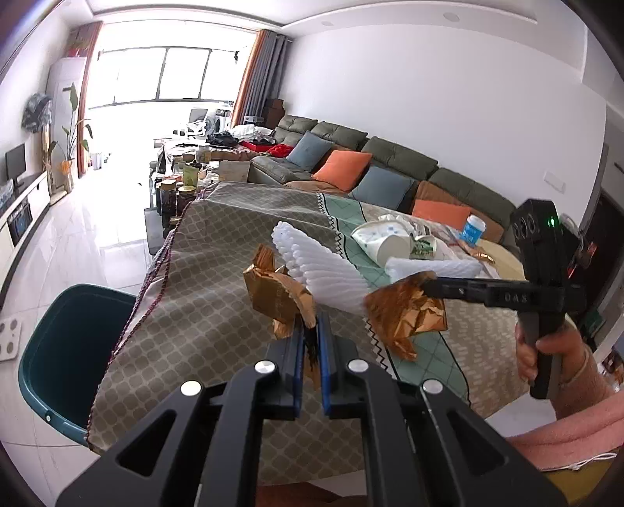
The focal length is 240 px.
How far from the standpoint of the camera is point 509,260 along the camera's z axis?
1.977 feet

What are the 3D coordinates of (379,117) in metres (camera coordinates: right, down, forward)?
(0.669, -1.423, 2.036)

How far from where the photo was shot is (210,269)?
0.734 ft

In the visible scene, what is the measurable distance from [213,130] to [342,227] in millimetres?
4196

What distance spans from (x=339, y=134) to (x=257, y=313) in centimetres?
240.6

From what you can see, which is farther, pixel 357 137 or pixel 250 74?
pixel 250 74

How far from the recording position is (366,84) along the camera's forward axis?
2.046 m

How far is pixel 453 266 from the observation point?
218 millimetres

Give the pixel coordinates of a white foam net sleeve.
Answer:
[324,273]

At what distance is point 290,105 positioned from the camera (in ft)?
9.979

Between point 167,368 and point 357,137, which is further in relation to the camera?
point 357,137

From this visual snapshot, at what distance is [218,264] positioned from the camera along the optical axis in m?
0.233

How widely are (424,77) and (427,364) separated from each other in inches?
95.25

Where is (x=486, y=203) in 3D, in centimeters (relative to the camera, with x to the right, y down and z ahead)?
(124.5, -40.1, 135.8)

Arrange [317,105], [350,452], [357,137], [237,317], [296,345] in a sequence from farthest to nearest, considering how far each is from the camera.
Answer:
[317,105] → [357,137] → [237,317] → [350,452] → [296,345]

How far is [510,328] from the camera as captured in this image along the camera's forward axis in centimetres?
28.7

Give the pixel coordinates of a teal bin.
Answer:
[58,351]

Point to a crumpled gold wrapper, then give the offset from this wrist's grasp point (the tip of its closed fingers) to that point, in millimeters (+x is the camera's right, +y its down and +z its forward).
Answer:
(277,296), offset (-17, -16, -13)

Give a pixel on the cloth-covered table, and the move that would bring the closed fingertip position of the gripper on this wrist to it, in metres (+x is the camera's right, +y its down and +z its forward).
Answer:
[218, 241], offset (-0.109, -0.055, 0.135)

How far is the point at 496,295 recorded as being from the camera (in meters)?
0.151

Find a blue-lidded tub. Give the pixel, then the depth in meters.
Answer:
(474,229), 0.544 meters

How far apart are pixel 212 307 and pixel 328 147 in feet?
7.493
